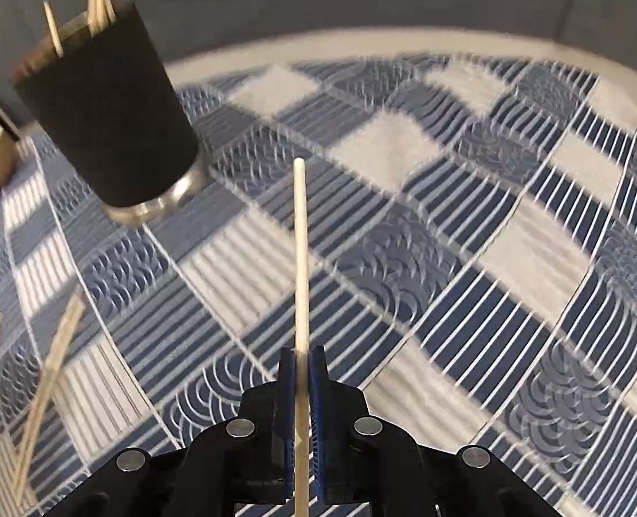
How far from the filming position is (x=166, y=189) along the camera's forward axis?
0.266 metres

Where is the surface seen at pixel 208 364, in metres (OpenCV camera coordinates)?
(-0.069, 0.067, 0.208)

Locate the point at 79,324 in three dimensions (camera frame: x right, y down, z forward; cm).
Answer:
(-19.0, 5.2, 23.1)

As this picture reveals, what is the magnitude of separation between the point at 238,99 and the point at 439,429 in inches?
13.71

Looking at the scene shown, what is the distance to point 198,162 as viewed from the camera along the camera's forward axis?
28.1 cm

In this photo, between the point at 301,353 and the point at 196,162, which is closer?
the point at 301,353

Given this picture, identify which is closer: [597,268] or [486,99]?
[597,268]

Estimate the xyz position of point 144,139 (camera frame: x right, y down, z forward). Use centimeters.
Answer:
(-12.4, -8.8, 22.3)

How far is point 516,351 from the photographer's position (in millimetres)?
189

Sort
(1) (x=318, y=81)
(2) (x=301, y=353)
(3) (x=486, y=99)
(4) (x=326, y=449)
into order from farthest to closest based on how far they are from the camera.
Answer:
(1) (x=318, y=81), (3) (x=486, y=99), (2) (x=301, y=353), (4) (x=326, y=449)

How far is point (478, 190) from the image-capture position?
24.9 centimetres

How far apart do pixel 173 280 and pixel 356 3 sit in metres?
0.379

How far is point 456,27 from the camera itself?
1.201 feet

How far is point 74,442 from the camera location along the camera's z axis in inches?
7.24

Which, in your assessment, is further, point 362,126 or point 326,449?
point 362,126

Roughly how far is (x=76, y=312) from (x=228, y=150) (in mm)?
194

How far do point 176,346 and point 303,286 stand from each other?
127 millimetres

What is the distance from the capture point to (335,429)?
0.080m

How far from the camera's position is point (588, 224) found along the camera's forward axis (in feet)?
0.736

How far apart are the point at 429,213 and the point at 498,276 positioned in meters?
0.067

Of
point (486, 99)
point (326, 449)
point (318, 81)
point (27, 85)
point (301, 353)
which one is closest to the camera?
point (326, 449)

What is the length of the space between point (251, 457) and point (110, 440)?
0.610 feet

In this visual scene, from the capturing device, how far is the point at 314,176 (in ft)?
0.897
